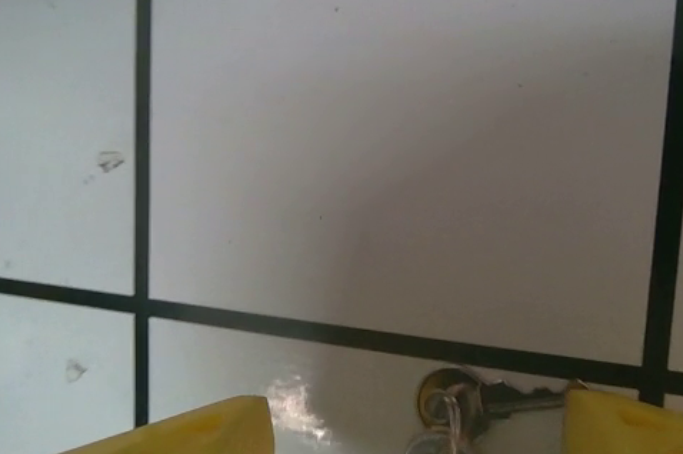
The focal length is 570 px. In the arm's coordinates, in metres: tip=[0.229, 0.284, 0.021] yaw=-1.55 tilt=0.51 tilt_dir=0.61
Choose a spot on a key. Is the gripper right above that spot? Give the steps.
Key: pixel (485, 401)
Where the gripper would land: (431, 401)
Offset right in the picture ≈ 0.010 m
Offset up in the picture ≈ 0.001 m
Picture right, in the arm's axes = (cos(yaw), sin(yaw)) = (cos(-1.55), sin(-1.55)) = (0.021, -1.000)
Picture up, in the arm's axes = (-sin(yaw), cos(yaw)) = (1.000, 0.021)
Move = offset right * picture right + offset up * picture up = 0.010 * (0.021, -1.000) + 0.001 * (1.000, 0.021) = (0.001, -0.010) m
Goal = tip + move = (0.229, 0.284) + (0.001, -0.010) = (0.230, 0.274) m
Length of the move = sqrt(0.001^2 + (-0.010)^2) = 0.010 m
Lined up (within 0.02 m)? 0.010 < 0.02, so yes
